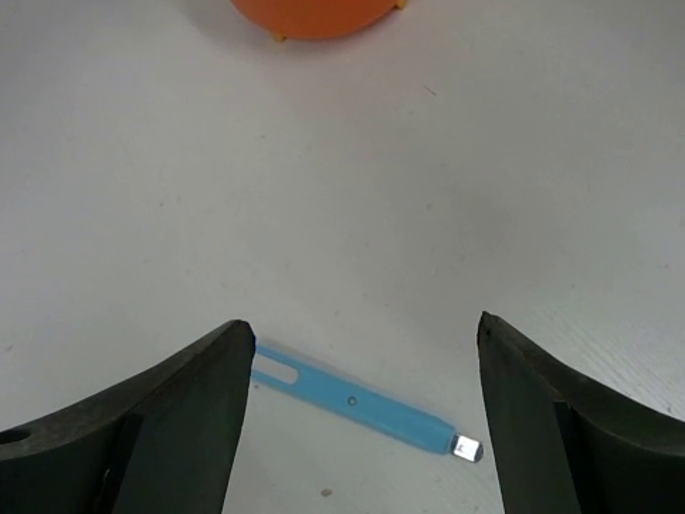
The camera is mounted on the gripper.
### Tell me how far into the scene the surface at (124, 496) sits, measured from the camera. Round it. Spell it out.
Eight centimetres.

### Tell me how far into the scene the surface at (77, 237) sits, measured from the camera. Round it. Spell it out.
Thirty-eight centimetres.

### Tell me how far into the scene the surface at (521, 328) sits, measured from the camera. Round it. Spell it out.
Thirty-one centimetres.

